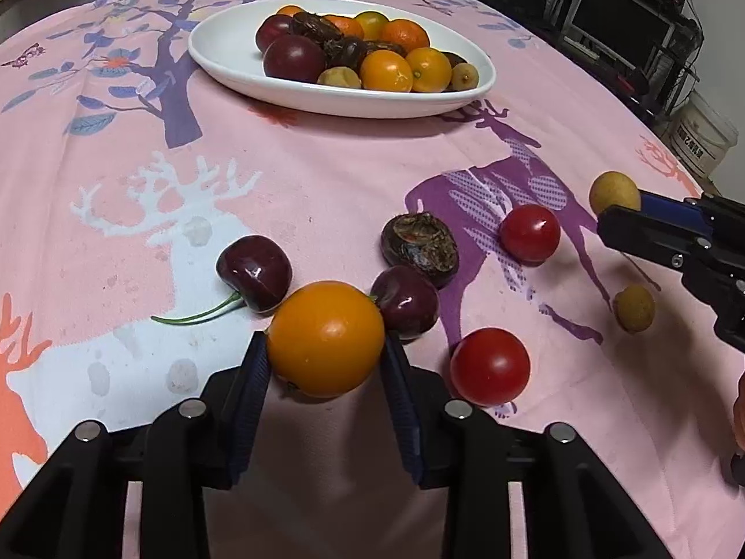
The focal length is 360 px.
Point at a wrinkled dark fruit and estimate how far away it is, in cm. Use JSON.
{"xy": [419, 240], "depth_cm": 14.5}
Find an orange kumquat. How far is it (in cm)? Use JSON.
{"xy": [326, 339], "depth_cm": 10.1}
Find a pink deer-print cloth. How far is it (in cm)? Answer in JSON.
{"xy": [329, 164], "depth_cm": 18.8}
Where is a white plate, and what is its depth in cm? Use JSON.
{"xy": [225, 48], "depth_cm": 25.7}
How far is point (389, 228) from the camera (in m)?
0.152
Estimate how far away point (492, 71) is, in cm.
23.5
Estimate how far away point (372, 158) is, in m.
0.197
